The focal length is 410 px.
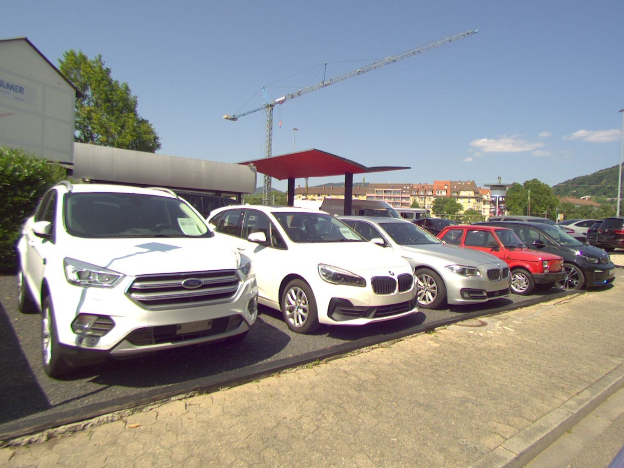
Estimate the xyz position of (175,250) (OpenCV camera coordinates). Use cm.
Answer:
(-119, 14, 361)

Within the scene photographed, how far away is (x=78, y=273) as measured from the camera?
330 centimetres

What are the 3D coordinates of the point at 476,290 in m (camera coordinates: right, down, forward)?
(2.50, 0.83, 6.15)

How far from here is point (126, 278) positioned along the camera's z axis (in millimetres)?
3139

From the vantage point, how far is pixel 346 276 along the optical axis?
4.70 meters

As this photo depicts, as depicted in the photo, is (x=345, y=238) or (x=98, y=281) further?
(x=345, y=238)

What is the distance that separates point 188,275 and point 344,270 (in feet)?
6.30

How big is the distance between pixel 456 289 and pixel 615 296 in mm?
5070

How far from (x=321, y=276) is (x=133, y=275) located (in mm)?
2154

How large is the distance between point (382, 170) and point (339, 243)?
1958 centimetres

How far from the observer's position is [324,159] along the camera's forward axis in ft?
65.5

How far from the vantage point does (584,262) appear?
31.3ft

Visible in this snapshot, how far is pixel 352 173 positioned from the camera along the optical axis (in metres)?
21.5

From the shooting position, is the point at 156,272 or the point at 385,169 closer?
the point at 156,272

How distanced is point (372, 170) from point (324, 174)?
119 inches

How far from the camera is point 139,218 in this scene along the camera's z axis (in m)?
5.17

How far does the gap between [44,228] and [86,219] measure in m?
0.96

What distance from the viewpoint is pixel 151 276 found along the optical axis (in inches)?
129

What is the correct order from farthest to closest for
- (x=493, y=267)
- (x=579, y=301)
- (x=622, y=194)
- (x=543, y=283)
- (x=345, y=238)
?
(x=622, y=194)
(x=543, y=283)
(x=579, y=301)
(x=493, y=267)
(x=345, y=238)

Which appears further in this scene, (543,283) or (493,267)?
(543,283)

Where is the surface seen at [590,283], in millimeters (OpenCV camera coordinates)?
(6791, 1176, 9800)

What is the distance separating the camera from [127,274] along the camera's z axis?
3.19 m

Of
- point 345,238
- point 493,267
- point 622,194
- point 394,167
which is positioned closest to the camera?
point 345,238
